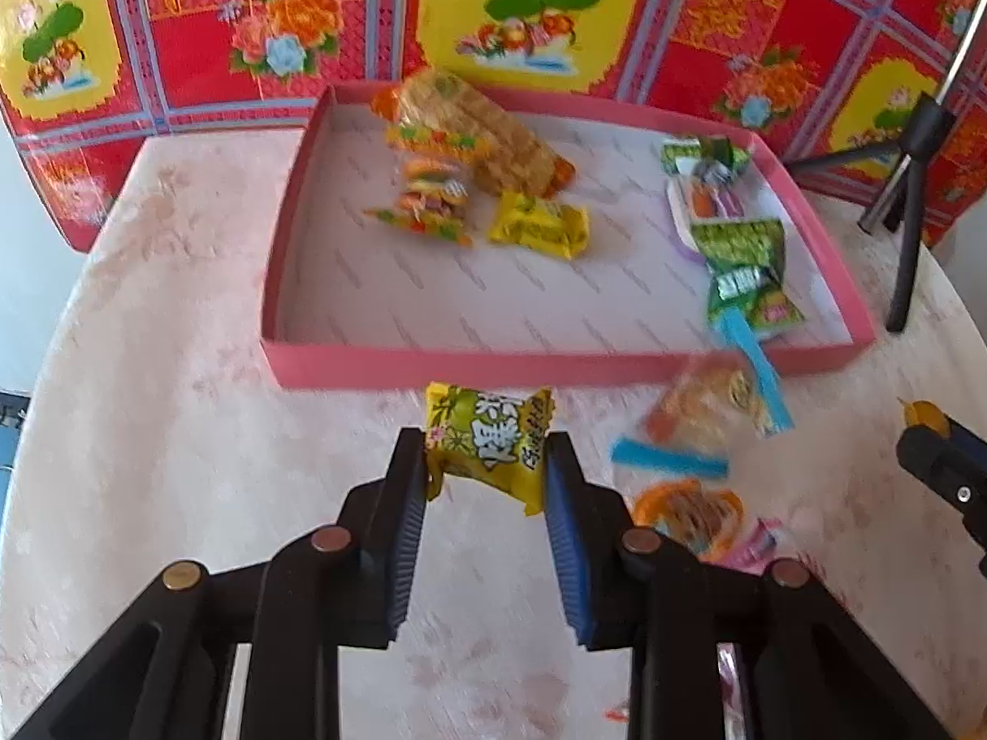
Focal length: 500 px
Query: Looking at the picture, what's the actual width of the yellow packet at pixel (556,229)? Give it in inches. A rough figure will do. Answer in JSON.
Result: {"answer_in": 1}
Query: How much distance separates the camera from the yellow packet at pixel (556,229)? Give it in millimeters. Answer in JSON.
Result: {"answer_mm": 222}
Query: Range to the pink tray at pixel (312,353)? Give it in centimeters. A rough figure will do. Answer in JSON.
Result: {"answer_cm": 16}
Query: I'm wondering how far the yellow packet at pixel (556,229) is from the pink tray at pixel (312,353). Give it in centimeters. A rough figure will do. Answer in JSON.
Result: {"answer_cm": 12}
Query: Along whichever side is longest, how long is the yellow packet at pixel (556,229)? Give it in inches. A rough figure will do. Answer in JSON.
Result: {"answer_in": 2}
